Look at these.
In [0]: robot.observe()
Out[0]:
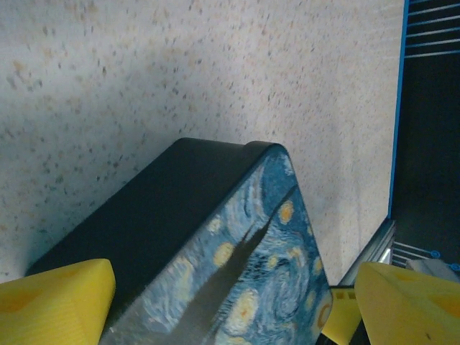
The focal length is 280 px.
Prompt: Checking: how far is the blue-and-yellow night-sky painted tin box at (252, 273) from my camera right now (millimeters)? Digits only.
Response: 138

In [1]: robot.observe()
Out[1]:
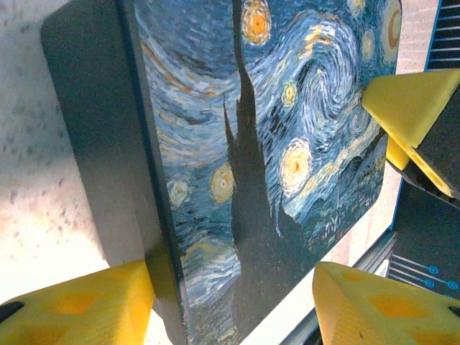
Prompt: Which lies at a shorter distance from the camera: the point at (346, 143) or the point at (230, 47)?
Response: point at (230, 47)

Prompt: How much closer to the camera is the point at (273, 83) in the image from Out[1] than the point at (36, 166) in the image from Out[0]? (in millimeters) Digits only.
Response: 43

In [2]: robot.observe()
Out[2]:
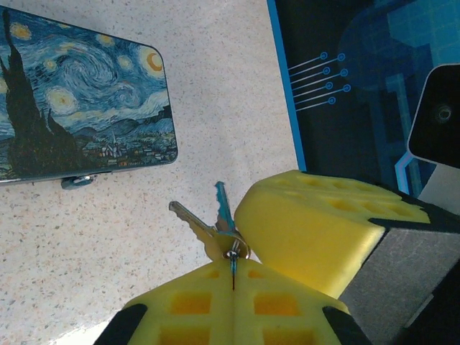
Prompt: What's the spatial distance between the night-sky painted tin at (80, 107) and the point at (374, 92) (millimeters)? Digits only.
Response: 604

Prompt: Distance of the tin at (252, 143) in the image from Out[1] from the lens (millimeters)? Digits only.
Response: 86

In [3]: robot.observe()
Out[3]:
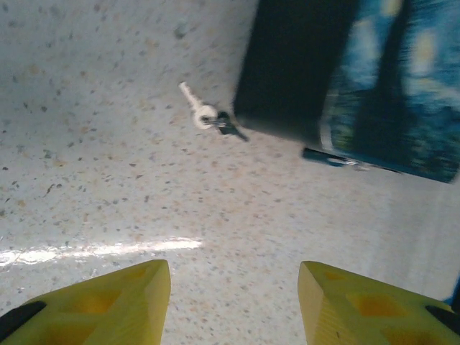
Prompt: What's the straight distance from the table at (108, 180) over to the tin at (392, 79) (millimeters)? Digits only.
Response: 151

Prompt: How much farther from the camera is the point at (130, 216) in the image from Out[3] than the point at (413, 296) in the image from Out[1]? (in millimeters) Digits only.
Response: 92

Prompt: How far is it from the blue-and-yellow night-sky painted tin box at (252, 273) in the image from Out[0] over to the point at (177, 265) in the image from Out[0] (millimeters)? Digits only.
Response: 49

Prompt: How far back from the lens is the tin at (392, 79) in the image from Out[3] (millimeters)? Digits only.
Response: 133

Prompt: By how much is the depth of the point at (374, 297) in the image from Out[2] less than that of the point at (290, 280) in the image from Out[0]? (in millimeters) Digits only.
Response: 87

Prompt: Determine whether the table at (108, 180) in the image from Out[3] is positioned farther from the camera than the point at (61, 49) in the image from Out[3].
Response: Yes.

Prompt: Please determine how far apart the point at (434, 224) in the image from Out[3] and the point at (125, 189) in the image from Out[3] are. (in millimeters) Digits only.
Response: 449

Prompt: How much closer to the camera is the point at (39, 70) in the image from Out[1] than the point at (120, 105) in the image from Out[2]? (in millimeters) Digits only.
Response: 157

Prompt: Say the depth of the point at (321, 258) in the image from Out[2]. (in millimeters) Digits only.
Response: 77

